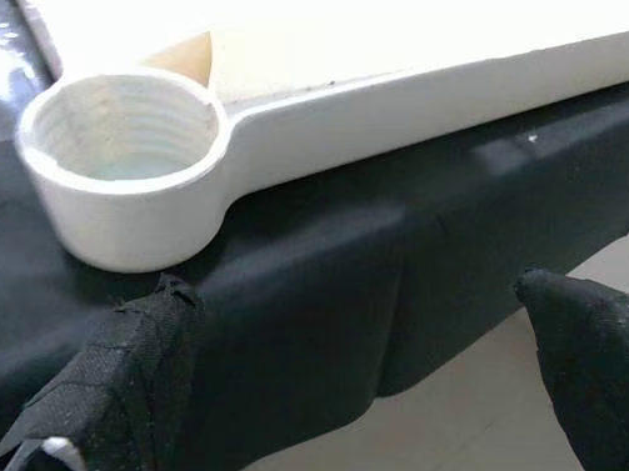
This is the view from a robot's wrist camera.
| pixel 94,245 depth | 13 centimetres. |
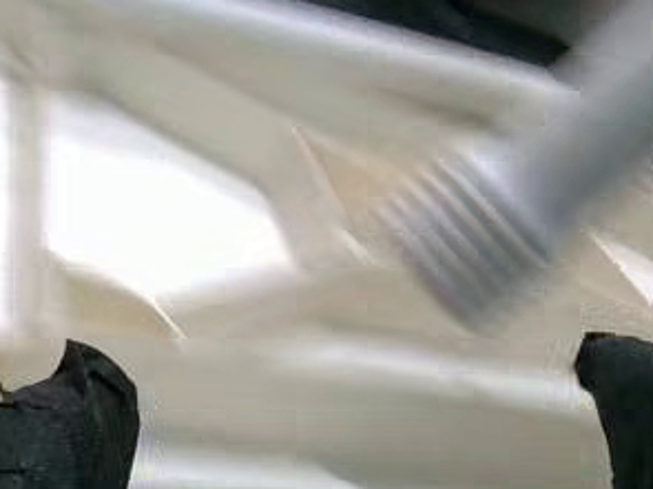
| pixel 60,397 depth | 9 centimetres. |
